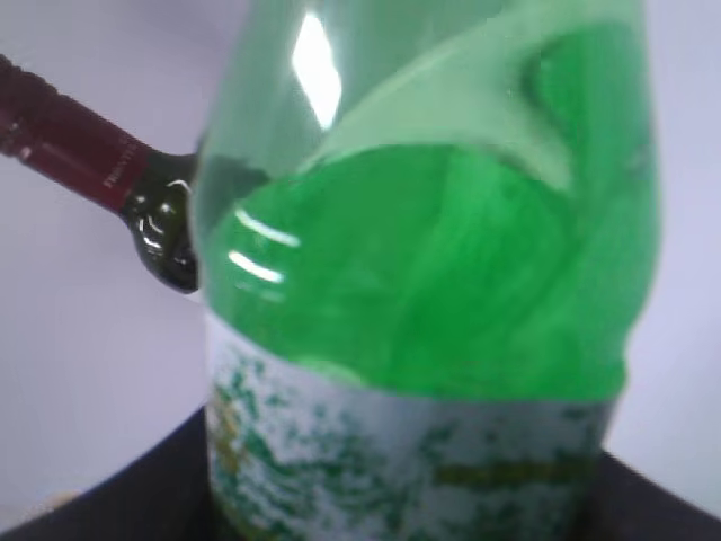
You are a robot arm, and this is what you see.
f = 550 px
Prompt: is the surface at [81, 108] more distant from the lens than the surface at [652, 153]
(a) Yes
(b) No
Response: (b) No

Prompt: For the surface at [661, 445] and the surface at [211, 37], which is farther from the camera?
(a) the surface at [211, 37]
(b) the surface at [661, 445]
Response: (a) the surface at [211, 37]

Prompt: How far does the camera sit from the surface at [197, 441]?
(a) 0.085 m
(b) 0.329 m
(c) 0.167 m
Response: (a) 0.085 m

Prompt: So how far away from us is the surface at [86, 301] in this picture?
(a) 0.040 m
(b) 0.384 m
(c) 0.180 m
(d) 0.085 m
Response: (b) 0.384 m

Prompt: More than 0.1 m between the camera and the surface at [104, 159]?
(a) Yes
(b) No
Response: (a) Yes

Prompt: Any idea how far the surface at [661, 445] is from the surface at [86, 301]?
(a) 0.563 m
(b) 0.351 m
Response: (b) 0.351 m

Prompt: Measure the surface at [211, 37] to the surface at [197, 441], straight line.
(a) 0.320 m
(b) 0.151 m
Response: (a) 0.320 m

